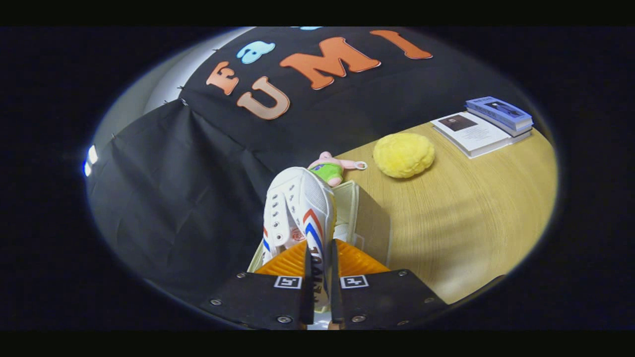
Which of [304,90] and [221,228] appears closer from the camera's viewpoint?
[304,90]

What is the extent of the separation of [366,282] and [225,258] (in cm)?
76.0

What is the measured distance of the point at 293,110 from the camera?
1.782 ft

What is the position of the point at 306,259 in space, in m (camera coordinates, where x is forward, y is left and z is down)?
(0.107, -0.002, 0.041)

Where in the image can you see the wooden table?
(471,218)

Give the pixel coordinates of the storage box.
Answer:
[369, 218]

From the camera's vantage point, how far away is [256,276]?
8.0cm

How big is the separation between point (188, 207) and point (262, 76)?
641mm

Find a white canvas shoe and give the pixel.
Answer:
[300, 208]

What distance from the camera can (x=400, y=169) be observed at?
0.244m

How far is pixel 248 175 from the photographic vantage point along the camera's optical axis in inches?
31.59

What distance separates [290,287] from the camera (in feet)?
0.235

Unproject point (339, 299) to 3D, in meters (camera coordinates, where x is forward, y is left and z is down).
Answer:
(0.062, -0.017, 0.045)

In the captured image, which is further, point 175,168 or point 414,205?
point 175,168

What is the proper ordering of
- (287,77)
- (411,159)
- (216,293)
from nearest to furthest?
(216,293), (411,159), (287,77)

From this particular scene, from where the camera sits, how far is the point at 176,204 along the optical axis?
20.90 inches

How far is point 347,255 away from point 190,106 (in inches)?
37.41

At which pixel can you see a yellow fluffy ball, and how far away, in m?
(404, 155), 0.230 m

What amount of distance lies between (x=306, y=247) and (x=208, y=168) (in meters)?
0.739

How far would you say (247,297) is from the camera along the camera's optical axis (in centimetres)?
6.2

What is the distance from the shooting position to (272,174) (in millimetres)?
846
